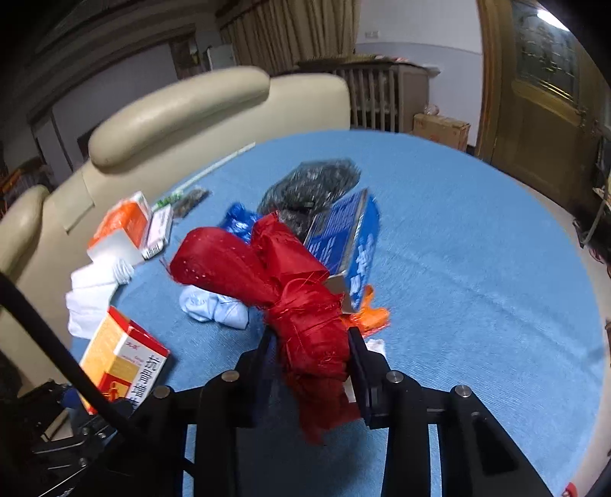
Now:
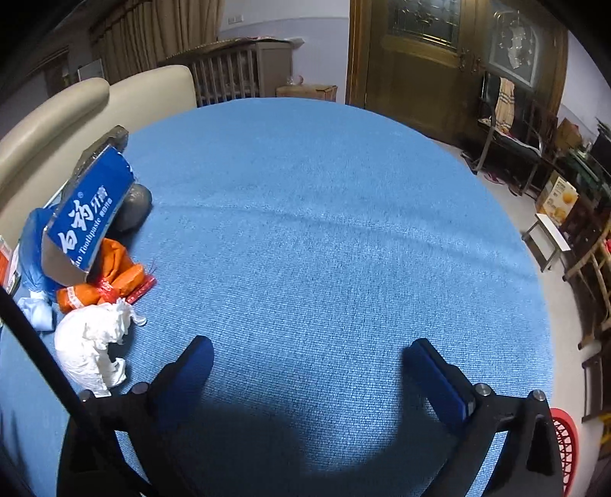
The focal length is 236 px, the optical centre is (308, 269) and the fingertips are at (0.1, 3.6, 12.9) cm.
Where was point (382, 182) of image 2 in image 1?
[538, 282]
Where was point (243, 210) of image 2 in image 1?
[453, 281]
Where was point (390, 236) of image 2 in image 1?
[537, 332]
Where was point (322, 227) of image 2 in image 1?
[504, 314]
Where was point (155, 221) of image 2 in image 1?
[375, 263]
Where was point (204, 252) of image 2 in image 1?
[427, 311]
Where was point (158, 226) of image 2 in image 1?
[380, 270]
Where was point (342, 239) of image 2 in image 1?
[513, 328]
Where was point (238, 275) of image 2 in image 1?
[454, 339]
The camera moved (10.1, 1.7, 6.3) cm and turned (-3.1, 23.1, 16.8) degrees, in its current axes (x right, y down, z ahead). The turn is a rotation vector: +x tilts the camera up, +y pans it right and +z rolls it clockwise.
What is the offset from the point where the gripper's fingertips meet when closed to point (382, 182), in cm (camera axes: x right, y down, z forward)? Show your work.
Match in image 1: (538, 282)
Lens distortion: too large to triangulate
Estimated depth ≈ 20.3 cm
Right of the camera ≈ 7.0 cm
Down from the camera ≈ -8.1 cm
From the fingertips = (right, down, depth) − fingertips = (7.0, -8.1, 20.3) − (0.1, 3.6, 12.9) = (6.9, -11.7, 7.4) cm
Is that point where the fingertips would close? no
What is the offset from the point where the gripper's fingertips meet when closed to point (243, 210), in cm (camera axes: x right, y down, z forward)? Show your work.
Match in image 1: (453, 281)
Lens distortion: too large to triangulate
Estimated depth ≈ 17.6 cm
Right of the camera ≈ -5.1 cm
Down from the camera ≈ -4.6 cm
From the fingertips = (right, down, depth) − fingertips = (-5.1, -4.6, 17.6) − (0.1, 3.6, 12.9) = (-5.2, -8.2, 4.7) cm
Is that point where the fingertips would close? no
